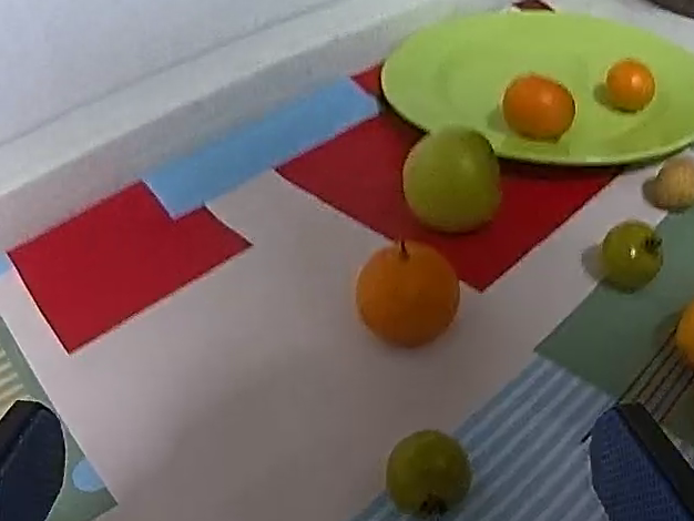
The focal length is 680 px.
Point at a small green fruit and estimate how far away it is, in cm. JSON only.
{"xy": [427, 472], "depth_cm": 19.5}
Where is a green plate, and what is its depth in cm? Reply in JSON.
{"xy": [447, 71], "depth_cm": 45.0}
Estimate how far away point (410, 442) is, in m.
0.202
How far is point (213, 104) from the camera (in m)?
0.396
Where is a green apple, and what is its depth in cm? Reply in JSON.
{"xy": [449, 179], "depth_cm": 30.1}
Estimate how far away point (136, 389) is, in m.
0.265
